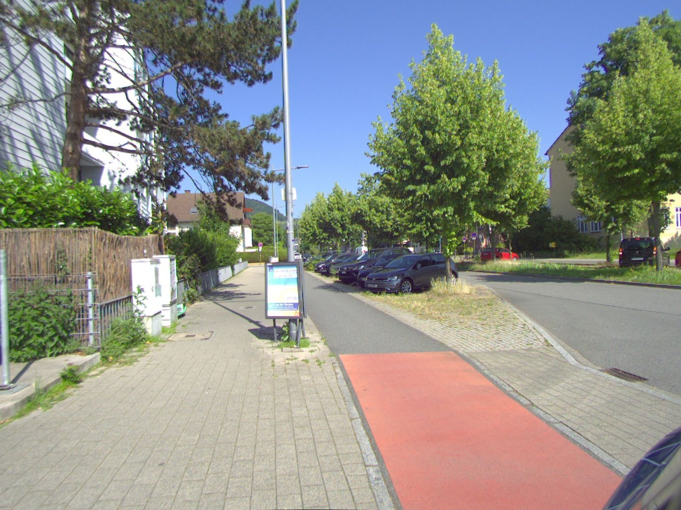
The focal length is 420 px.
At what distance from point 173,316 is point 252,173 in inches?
201

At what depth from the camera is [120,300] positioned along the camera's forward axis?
6.84 metres

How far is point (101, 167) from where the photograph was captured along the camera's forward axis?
67.6 feet

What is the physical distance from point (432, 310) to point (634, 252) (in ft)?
62.5

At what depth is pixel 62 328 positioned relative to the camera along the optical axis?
5.66m

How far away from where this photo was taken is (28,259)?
5.74 m

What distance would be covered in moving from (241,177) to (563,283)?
1249 centimetres

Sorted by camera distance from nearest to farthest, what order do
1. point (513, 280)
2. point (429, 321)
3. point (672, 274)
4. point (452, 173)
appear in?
1. point (429, 321)
2. point (452, 173)
3. point (672, 274)
4. point (513, 280)

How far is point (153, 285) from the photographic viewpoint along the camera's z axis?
7414 mm

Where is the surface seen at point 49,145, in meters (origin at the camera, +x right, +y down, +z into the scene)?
(-11.01, -3.98, 15.33)

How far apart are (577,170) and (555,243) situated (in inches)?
1264

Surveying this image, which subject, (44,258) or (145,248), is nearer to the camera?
(44,258)

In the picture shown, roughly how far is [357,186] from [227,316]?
1664 cm

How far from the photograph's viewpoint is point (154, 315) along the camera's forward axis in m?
7.38

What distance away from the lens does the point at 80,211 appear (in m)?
7.44

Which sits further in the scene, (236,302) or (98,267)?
(236,302)

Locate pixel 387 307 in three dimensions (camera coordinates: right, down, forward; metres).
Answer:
(1.25, 1.37, 11.51)

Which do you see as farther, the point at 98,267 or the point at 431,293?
the point at 431,293

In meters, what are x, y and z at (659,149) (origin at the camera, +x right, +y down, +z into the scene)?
(10.86, -3.46, 15.03)

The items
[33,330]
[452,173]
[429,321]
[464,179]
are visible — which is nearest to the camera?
[33,330]

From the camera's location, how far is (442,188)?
12.8 m

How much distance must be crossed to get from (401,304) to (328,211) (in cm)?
2371

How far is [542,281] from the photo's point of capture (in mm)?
17702
